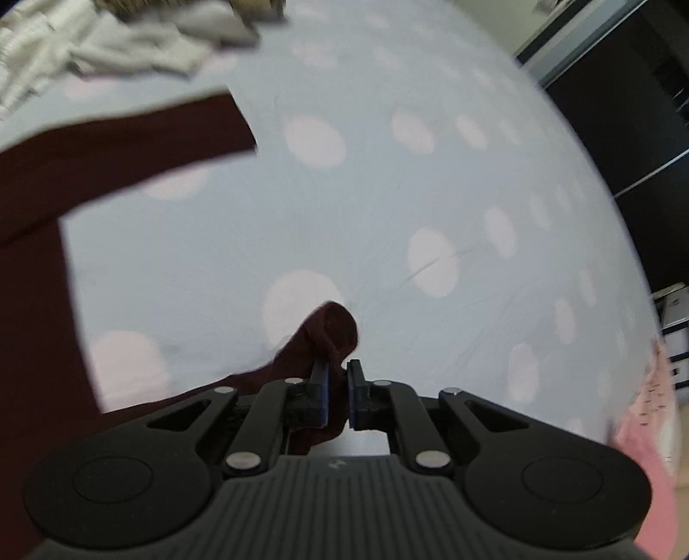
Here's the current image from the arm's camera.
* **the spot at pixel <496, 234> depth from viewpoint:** 15 in
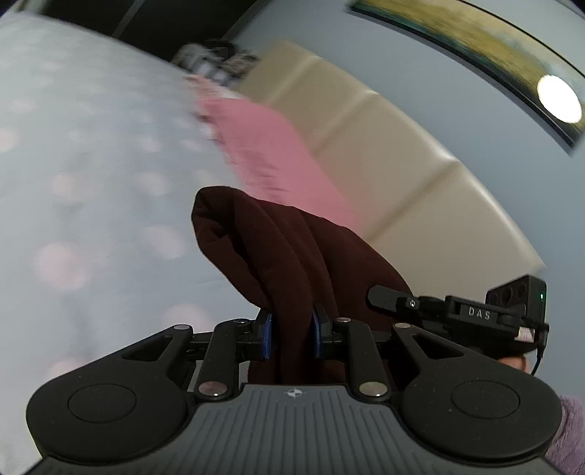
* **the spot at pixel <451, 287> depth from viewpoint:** 30 in
